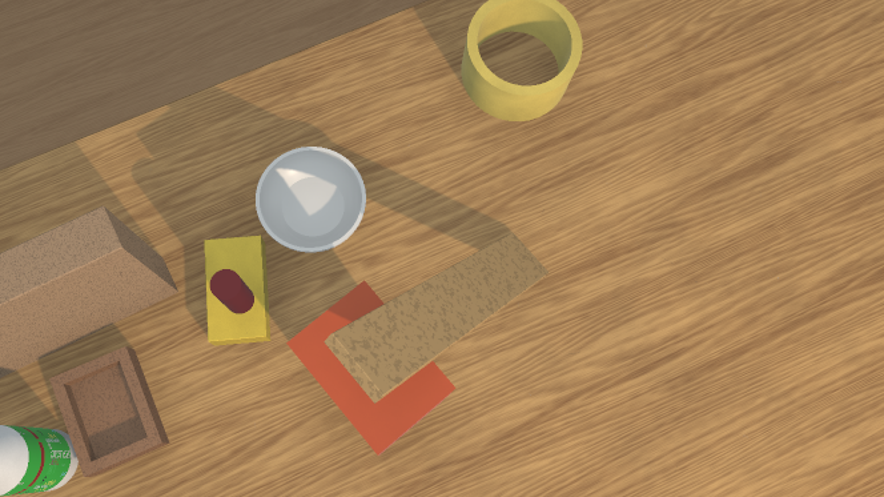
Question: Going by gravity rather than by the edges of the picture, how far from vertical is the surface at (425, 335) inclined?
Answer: 44°

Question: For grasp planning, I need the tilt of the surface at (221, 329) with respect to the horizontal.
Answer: 0°

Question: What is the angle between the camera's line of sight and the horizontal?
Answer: 74°

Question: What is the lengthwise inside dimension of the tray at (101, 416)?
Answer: 62 millimetres

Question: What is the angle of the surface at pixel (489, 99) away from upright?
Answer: 0°

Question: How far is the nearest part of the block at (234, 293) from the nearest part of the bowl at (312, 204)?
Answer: 5 millimetres

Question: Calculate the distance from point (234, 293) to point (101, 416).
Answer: 152 millimetres

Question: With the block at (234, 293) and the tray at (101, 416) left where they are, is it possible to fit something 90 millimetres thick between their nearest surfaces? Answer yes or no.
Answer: no

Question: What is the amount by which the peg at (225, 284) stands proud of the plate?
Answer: 54 millimetres

